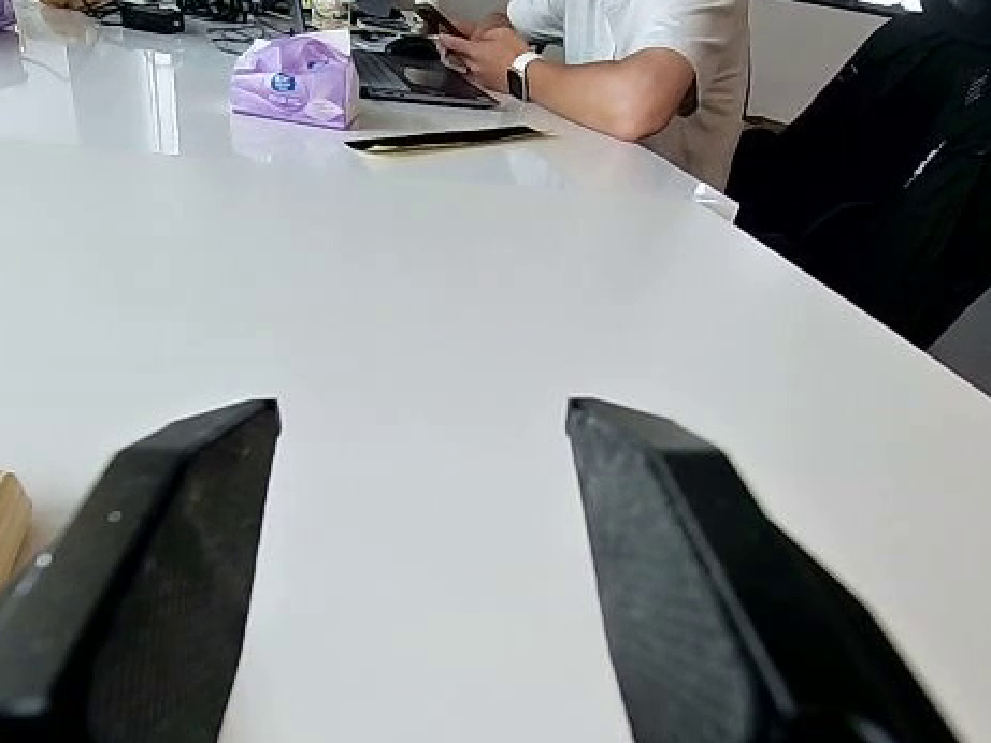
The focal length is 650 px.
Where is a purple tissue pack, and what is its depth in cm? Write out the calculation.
Pixel: (297, 80)
Endpoints: (233, 79), (357, 79)
Apparent size = 357 - 233 = 124 px
Physical size ≈ 11.9 cm
Depth = focal length × physical size / apparent size = 650 × 11.9 / 124 = 62.4 cm
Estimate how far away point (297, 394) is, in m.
0.266
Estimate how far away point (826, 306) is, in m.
0.417
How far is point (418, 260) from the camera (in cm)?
39.2
